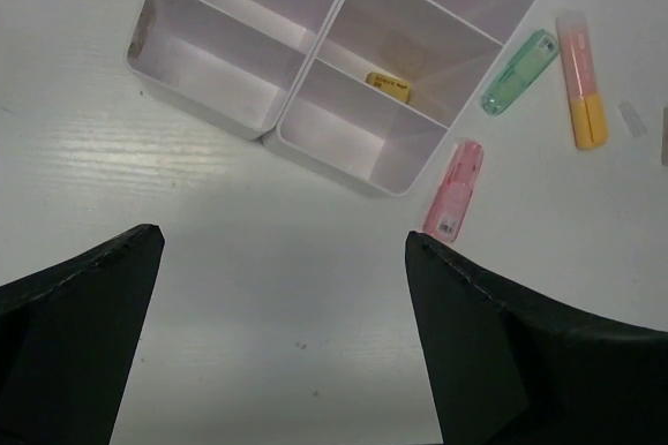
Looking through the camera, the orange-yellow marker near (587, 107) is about 14.9 inches away.
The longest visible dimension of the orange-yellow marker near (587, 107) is 4.7 inches.
